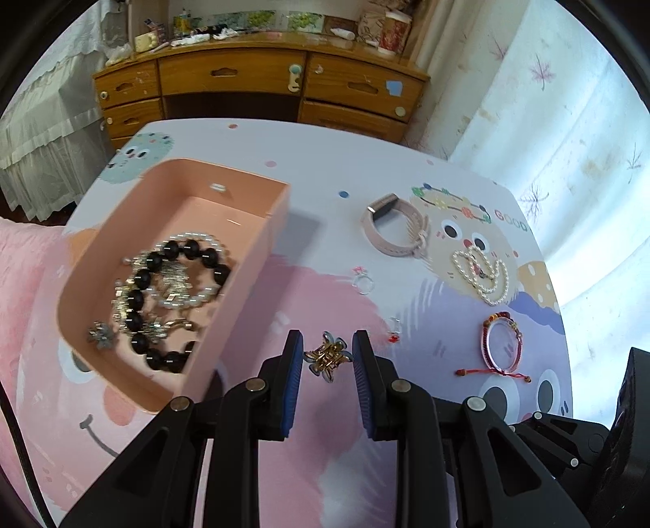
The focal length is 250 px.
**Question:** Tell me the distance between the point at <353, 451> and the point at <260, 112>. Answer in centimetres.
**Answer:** About 84 cm

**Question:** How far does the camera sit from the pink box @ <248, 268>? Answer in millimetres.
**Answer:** About 153 mm

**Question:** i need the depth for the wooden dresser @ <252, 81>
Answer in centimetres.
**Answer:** About 55 cm

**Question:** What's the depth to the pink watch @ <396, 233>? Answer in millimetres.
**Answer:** About 235 mm

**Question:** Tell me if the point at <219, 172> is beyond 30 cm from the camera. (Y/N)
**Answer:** N

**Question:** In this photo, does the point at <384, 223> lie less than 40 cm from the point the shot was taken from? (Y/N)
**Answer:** Y

